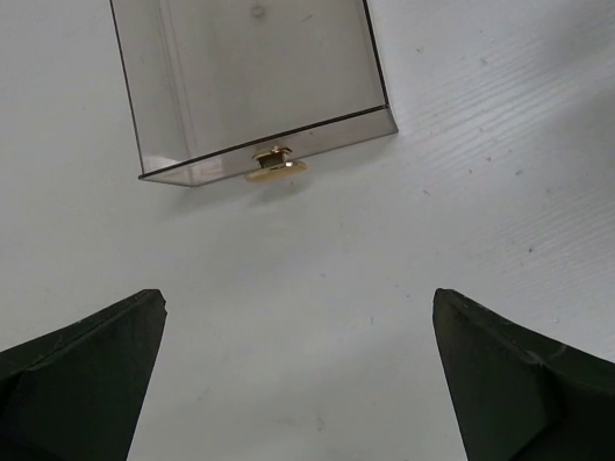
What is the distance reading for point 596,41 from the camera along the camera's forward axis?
27.3 centimetres

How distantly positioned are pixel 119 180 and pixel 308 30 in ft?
0.61

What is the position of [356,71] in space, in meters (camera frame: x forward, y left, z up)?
(0.313, -0.033, 0.108)

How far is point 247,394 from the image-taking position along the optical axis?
1.098ft

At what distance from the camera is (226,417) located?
340 mm

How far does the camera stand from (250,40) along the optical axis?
335 millimetres

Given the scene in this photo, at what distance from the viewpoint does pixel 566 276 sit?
276 millimetres

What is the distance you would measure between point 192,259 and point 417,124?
19.1 centimetres

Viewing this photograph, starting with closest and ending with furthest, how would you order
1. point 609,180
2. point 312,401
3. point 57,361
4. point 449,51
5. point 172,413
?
point 57,361 → point 609,180 → point 449,51 → point 312,401 → point 172,413

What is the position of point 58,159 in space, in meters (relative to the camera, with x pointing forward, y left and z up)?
(0.384, 0.209, 0.059)

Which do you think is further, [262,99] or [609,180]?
[262,99]

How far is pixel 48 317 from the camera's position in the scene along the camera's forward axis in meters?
0.39

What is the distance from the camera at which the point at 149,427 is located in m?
0.36

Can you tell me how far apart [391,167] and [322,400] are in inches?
6.67

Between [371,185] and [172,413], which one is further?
[172,413]

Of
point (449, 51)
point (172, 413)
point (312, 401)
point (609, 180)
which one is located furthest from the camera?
point (172, 413)

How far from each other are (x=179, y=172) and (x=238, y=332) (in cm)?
12.6

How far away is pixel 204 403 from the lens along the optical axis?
345 millimetres

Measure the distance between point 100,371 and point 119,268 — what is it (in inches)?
10.95

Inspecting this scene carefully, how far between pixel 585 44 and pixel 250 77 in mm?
218

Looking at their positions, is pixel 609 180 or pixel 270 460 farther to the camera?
pixel 270 460

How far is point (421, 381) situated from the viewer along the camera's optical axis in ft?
0.98

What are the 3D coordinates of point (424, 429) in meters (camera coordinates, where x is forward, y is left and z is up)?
(0.298, -0.079, -0.134)
